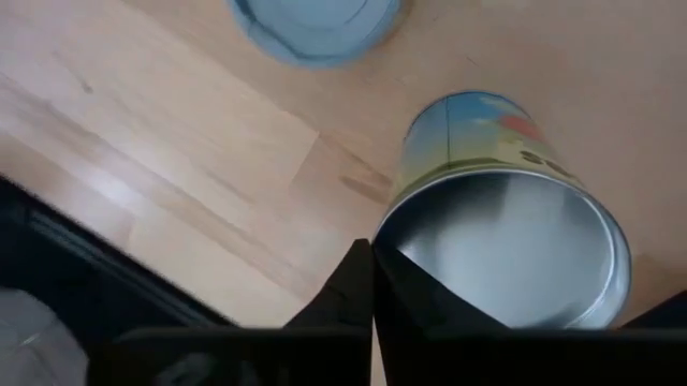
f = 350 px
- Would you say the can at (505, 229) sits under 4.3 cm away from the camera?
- No.
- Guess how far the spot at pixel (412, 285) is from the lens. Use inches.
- The depth is 2.8 in.
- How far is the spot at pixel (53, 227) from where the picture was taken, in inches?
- Estimated at 11.0 in.
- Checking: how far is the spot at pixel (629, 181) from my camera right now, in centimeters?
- I'd estimate 16.5 cm.
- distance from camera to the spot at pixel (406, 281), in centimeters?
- 7.4 cm from the camera.
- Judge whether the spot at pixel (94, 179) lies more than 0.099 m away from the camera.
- Yes.
